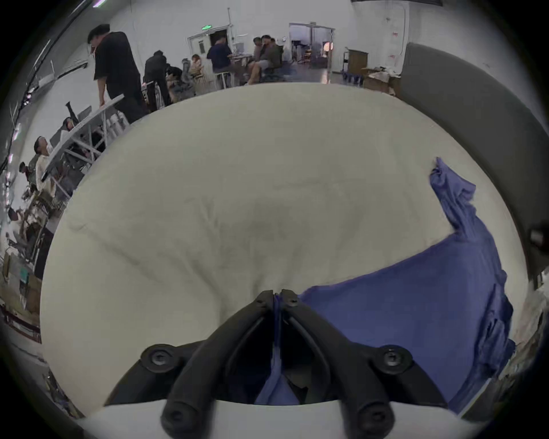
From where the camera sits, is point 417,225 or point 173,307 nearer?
point 173,307

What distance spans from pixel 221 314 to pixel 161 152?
0.42 metres

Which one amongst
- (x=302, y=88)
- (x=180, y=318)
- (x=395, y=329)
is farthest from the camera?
(x=302, y=88)

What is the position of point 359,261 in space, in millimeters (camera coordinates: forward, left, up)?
(171, -99, -48)

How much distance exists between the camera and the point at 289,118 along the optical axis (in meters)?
0.39

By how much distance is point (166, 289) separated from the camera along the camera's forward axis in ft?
0.52

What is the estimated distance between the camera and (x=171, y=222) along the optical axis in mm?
212

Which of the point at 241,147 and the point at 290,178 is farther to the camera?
the point at 241,147

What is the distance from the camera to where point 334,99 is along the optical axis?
0.52 meters

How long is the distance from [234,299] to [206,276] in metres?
0.04

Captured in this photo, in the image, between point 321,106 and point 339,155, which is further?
point 321,106

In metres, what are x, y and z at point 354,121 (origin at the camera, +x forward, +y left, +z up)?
(0.381, -0.232, 0.286)

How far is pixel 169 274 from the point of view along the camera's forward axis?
0.17 metres

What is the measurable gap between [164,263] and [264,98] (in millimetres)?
647

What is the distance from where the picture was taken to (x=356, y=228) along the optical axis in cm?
19.4

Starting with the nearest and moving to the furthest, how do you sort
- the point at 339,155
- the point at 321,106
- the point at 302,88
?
the point at 339,155
the point at 321,106
the point at 302,88

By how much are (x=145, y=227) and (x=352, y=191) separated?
332mm

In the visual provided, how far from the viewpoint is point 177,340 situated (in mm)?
126

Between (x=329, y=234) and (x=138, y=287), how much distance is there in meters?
0.26

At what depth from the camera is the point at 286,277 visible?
167 mm

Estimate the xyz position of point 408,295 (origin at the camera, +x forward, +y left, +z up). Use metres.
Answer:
(0.110, -0.127, -0.071)

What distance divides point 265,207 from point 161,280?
169 mm

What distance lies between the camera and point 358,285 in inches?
4.90
